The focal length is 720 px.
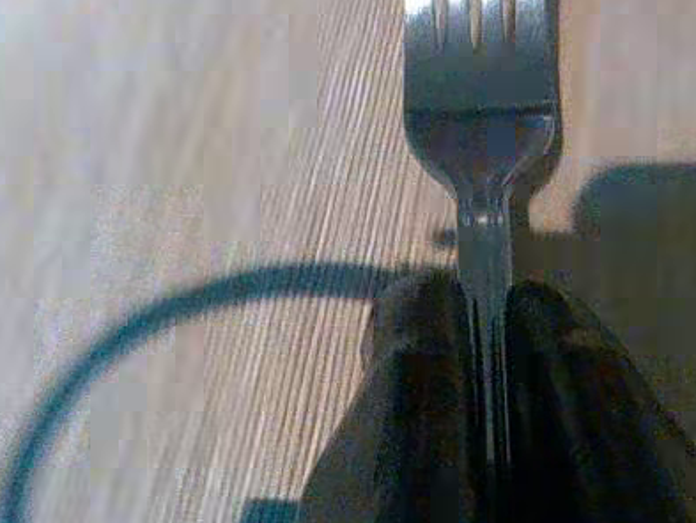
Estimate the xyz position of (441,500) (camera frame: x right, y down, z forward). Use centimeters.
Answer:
(0.8, 2.0, 6.0)

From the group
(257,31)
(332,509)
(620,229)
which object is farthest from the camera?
(257,31)

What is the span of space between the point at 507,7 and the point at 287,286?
0.220ft

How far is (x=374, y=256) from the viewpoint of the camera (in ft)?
0.395

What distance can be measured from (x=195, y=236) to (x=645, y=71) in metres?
0.085

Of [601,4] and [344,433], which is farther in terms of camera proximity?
[601,4]

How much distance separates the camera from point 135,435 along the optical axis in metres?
0.116

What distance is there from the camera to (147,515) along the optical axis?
111 millimetres

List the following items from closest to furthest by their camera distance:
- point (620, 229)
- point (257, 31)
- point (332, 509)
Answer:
point (332, 509), point (620, 229), point (257, 31)

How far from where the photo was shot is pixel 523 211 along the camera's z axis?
11.9 cm

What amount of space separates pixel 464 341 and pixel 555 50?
0.068 meters

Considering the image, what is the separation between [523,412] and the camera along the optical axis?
0.081 meters

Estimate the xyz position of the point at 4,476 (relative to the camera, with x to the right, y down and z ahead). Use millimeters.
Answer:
(-53, 33, 117)

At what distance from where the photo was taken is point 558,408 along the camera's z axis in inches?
2.74

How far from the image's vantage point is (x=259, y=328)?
12.0 centimetres

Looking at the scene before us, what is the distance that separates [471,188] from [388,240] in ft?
0.055

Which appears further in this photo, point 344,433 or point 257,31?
point 257,31

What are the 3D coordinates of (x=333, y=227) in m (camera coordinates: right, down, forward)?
(-0.002, -0.006, 0.124)

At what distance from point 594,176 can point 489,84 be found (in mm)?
26

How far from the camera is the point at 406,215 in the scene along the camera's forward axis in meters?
0.122

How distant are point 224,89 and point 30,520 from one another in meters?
0.080

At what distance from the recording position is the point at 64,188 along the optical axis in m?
0.138
